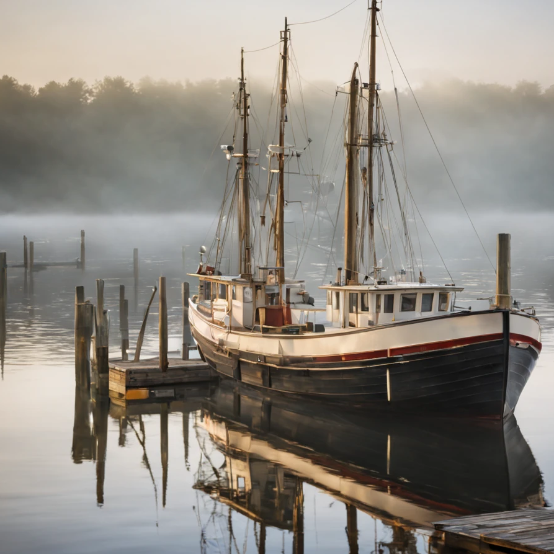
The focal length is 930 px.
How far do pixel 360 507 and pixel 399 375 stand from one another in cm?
762

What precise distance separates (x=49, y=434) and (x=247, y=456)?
6.21 metres

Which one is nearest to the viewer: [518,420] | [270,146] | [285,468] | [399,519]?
[399,519]

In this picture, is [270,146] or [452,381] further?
[270,146]

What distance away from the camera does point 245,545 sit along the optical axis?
17.3 m

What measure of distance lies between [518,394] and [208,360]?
12.2m

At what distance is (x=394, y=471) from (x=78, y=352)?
12.9m

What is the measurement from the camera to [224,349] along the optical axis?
107 ft

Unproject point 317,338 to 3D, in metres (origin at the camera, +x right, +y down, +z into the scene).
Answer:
(1.24, 1.87, 28.20)

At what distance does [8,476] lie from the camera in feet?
72.4

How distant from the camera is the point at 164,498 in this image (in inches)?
806

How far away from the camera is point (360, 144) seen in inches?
1289

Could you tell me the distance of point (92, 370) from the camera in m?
31.4

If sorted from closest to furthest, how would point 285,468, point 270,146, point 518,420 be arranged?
point 285,468 < point 518,420 < point 270,146

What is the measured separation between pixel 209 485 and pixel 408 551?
6.22 m

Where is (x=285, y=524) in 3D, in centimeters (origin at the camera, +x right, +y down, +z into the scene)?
(16, 492, 1847)

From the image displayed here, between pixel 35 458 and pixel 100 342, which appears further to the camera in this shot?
pixel 100 342

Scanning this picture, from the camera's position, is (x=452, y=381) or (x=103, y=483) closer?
(x=103, y=483)

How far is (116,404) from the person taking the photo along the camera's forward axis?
29816 millimetres

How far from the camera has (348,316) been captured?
28924mm

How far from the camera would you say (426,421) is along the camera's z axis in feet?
87.9

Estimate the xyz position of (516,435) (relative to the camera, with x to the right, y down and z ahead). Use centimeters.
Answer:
(672, 446, 2602)

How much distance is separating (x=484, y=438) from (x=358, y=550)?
376 inches
